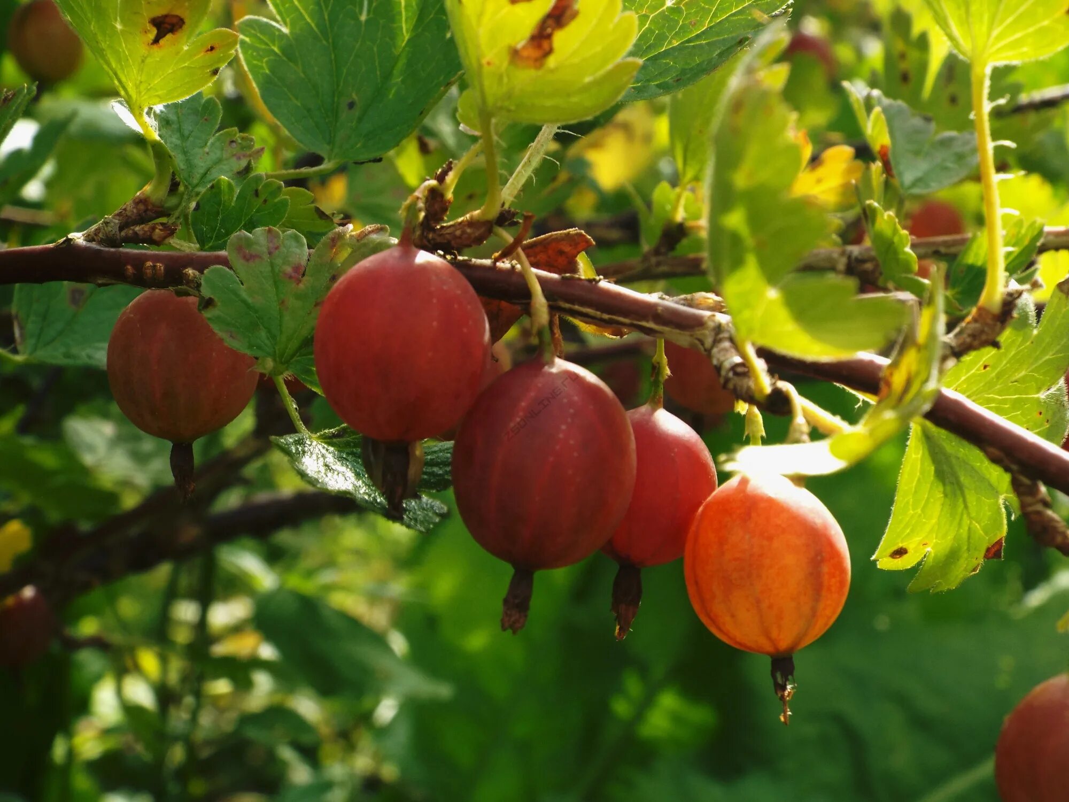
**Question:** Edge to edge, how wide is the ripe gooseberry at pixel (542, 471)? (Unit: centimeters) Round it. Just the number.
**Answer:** 2

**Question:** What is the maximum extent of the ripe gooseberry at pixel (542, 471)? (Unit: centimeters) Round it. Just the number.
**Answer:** 3

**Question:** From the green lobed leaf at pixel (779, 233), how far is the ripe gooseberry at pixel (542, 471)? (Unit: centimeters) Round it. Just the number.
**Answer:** 3

